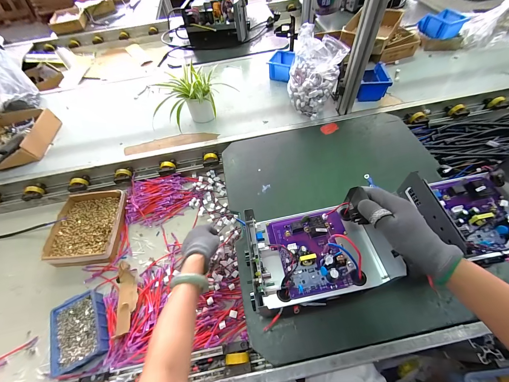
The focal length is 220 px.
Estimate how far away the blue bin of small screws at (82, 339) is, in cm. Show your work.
Edges: (101, 294), (50, 376)
Physical span: about 22.6 cm
Span in pixels = sqrt((101 - 50)^2 + (376 - 294)^2) = 97 px
Depth = focal length * physical span / span in pixels = 220 * 22.6 / 97 = 51.3 cm
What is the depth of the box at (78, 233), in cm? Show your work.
Edges: (42, 260), (125, 192)
Physical span: about 32.6 cm
Span in pixels = sqrt((125 - 42)^2 + (260 - 192)^2) = 107 px
Depth = focal length * physical span / span in pixels = 220 * 32.6 / 107 = 67.0 cm
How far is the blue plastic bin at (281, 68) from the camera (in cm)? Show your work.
Edges: (281, 50), (281, 81)
Physical span: about 12.6 cm
Span in pixels = 81 - 50 = 31 px
Depth = focal length * physical span / span in pixels = 220 * 12.6 / 31 = 89.4 cm
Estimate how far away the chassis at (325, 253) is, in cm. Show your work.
Edges: (247, 261), (404, 261)
Physical span: about 26.3 cm
Span in pixels = 404 - 247 = 157 px
Depth = focal length * physical span / span in pixels = 220 * 26.3 / 157 = 36.9 cm
